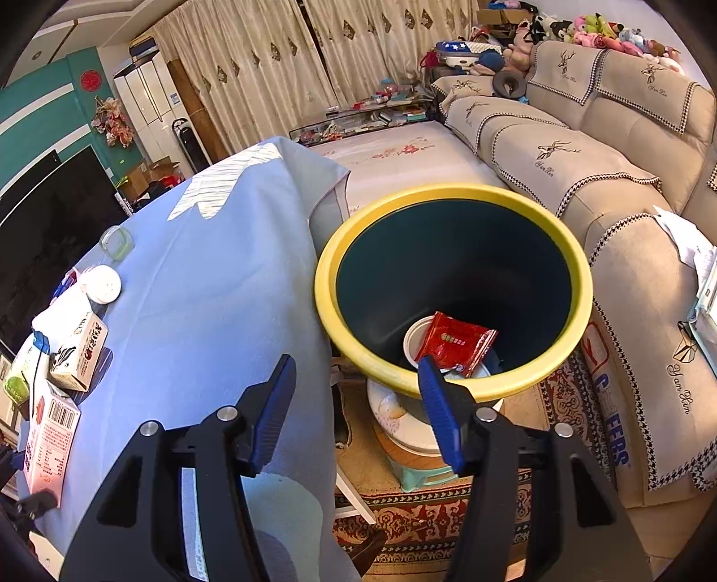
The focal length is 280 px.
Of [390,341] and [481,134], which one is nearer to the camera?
[390,341]

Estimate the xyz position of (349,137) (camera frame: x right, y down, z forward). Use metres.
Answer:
(-0.056, -1.283, 2.019)

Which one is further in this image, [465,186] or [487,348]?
[487,348]

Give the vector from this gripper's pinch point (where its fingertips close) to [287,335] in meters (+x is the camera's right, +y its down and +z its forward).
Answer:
(-0.041, -0.011, 0.027)

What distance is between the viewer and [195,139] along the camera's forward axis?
1815 millimetres

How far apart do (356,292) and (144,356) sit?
0.20 m

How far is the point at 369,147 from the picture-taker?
5.670 ft

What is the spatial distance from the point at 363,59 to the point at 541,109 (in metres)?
1.68

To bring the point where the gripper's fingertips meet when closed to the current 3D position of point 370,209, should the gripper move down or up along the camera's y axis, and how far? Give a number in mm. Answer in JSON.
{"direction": "up", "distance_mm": 123}

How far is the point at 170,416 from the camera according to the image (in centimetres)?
12.2

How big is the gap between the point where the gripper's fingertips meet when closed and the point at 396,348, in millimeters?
272

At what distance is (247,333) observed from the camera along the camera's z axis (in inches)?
5.95

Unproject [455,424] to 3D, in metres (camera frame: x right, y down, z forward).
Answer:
(0.030, 0.039, 0.071)

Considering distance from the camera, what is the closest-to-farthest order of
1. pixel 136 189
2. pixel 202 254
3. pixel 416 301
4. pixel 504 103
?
pixel 202 254 < pixel 416 301 < pixel 504 103 < pixel 136 189

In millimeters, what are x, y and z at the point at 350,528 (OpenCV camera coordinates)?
(-16, 645, 550)

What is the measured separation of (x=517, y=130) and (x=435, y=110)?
1.28m

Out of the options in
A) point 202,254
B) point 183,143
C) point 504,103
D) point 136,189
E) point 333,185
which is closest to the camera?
point 202,254

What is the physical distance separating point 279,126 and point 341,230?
265.4cm

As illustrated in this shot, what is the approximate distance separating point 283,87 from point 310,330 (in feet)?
9.09

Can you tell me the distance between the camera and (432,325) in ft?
1.28

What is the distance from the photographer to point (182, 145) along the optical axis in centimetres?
175.7

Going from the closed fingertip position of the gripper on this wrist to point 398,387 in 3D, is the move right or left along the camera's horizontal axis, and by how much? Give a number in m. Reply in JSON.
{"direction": "right", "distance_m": 0.023}

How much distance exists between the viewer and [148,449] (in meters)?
0.05

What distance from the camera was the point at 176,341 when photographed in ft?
0.53

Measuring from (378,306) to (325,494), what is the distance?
0.23m

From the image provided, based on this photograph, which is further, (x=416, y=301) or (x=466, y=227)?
(x=416, y=301)

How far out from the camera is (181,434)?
0.07 metres
